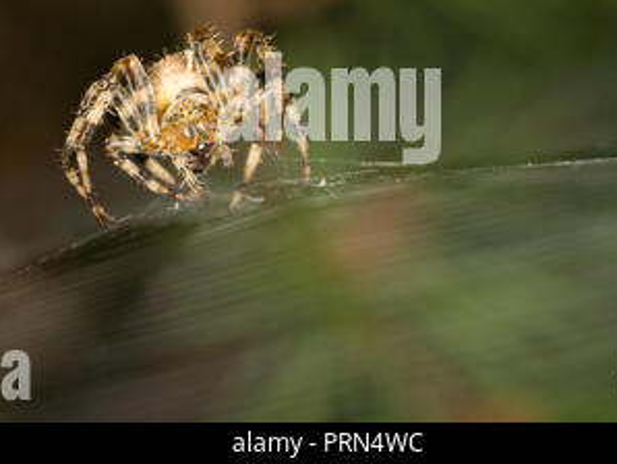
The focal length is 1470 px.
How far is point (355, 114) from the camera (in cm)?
9.3
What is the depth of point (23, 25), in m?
0.105
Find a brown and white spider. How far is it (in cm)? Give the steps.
Position in the image: (179, 117)
Opposite edges: (63, 160), (280, 83)
Span in pixels = √((280 - 63)² + (160 - 83)²) = 230 px
Physical span ≈ 1.5 cm
Distance = focal length × physical span / span in pixels = 1470 × 1.5 / 230 = 9.6 cm
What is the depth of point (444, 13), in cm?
9.8
